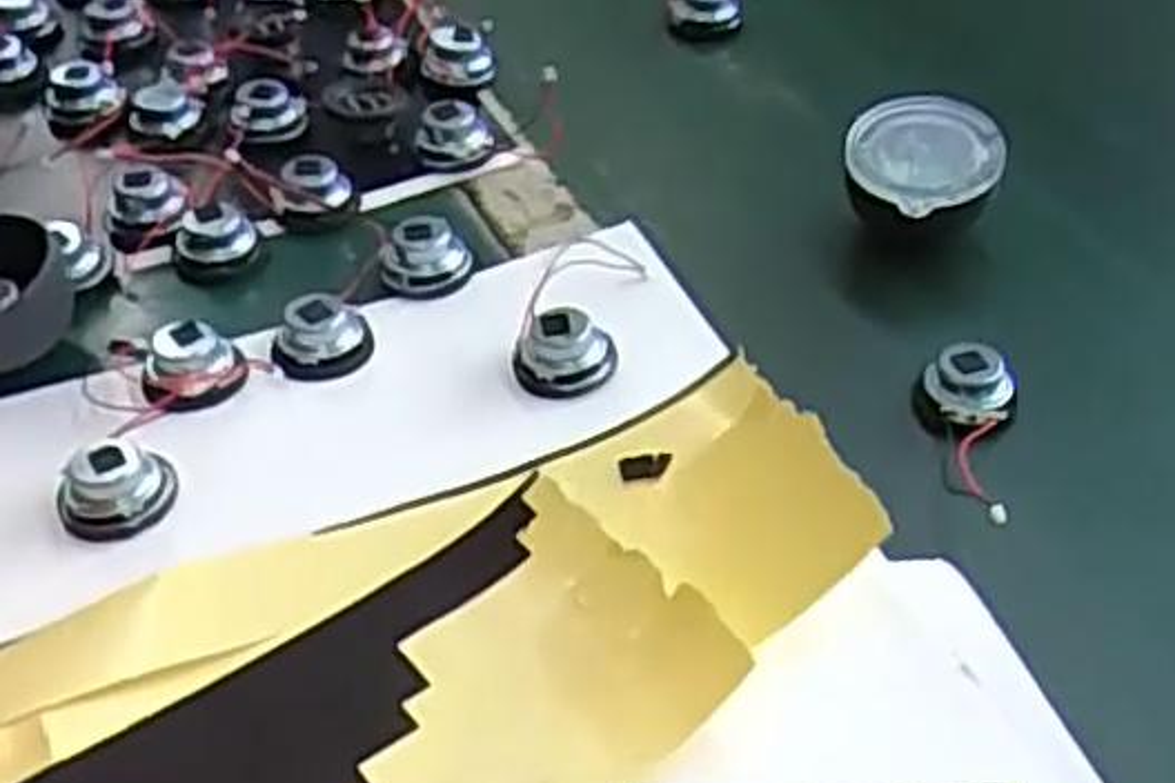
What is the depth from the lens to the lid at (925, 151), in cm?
53.8
